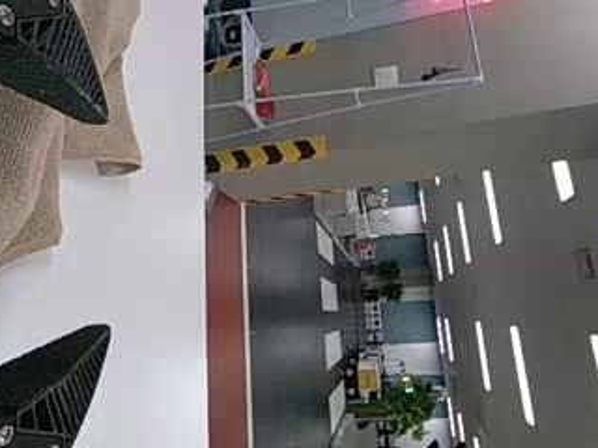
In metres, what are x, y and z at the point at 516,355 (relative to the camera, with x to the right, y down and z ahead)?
(2.968, 1.808, 5.761)

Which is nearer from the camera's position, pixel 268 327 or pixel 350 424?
pixel 268 327

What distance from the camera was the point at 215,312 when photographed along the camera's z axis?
2487 mm

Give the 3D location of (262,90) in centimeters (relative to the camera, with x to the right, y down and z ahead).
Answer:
(-20.1, -72.2, 217.8)

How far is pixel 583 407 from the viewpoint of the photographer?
401.4cm

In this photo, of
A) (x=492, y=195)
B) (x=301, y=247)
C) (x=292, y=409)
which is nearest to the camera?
(x=292, y=409)

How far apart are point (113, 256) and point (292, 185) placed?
7.974 ft

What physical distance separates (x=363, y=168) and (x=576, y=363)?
3192 millimetres

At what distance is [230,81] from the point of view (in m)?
2.44

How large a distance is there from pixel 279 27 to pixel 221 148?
0.81 meters

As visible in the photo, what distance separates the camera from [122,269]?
0.38 m

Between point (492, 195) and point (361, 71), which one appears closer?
point (361, 71)

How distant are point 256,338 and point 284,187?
1.28m

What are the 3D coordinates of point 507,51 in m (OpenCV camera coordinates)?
(1.053, -0.879, 2.124)

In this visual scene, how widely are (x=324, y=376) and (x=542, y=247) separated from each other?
10.884ft

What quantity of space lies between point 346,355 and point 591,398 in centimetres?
534.6

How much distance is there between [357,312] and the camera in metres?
11.71

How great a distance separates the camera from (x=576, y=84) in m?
2.02

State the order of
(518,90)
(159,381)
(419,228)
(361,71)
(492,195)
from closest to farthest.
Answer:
1. (159,381)
2. (518,90)
3. (361,71)
4. (492,195)
5. (419,228)

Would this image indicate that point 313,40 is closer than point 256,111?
No

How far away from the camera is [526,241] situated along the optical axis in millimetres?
5134

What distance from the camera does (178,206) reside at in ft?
1.67

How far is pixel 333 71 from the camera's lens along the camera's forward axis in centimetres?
232.2
